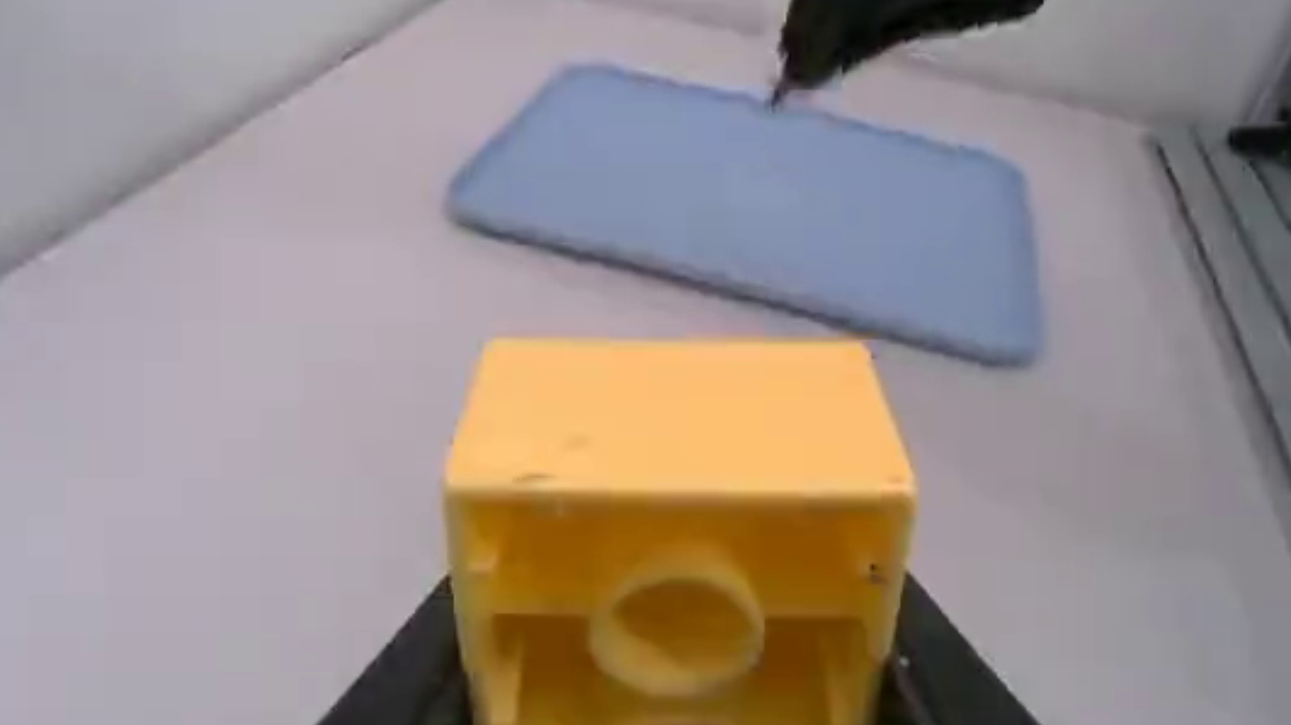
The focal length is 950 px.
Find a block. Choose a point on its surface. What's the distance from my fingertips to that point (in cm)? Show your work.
Where the fingertips would meet: pixel (673, 597), depth ≈ 9.5 cm
Block: pixel (683, 512), depth ≈ 6.4 cm
Ahead = object depth - fingertip depth = 6.4 - 9.5 = -3.1 cm
Right of the fingertips ≈ 0.0 cm
Down from the fingertips ≈ -1.7 cm
Distance = √(ahead² + right² + down²) = √((-3.1)² + 0.0² + (-1.7)²) = 3.5 cm
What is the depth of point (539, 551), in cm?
6.6
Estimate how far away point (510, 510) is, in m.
0.064
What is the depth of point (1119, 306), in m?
0.628
